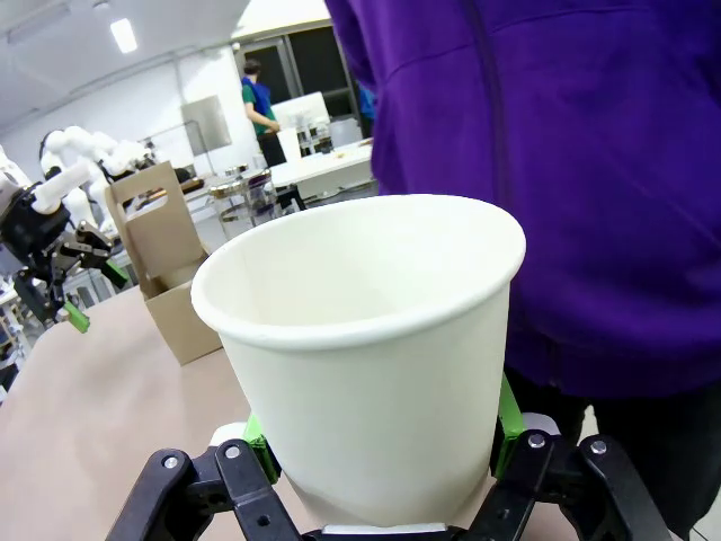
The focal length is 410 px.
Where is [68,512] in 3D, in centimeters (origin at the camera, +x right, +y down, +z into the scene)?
(-26.1, 20.8, 25.3)

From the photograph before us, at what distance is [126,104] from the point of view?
491.0 cm

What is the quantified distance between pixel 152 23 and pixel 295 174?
3453mm

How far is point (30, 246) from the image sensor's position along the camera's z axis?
0.349 m

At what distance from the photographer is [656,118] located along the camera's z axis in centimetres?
15.3

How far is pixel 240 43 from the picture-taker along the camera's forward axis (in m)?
5.326

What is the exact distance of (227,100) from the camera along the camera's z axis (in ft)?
18.064

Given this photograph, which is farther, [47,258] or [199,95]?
[199,95]

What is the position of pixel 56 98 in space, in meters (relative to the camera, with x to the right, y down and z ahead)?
(-4.294, -2.545, 4.223)

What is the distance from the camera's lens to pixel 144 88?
16.287 ft

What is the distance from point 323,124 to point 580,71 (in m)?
5.017

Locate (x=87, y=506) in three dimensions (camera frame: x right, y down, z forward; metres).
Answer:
(-0.239, 0.199, 0.260)

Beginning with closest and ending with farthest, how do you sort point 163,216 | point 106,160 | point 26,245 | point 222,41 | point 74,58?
point 26,245
point 163,216
point 106,160
point 74,58
point 222,41

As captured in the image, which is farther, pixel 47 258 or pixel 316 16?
pixel 316 16

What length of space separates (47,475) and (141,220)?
0.323 meters

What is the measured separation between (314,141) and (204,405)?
16.127 feet

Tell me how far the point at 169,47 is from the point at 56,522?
19.405 feet

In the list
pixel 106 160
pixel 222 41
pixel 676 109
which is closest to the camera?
pixel 676 109

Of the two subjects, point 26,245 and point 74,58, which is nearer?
point 26,245

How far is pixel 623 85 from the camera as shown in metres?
0.155

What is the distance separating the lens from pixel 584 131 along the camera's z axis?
0.176 m

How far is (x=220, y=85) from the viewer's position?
5405 millimetres

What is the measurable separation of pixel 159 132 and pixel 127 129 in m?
0.498
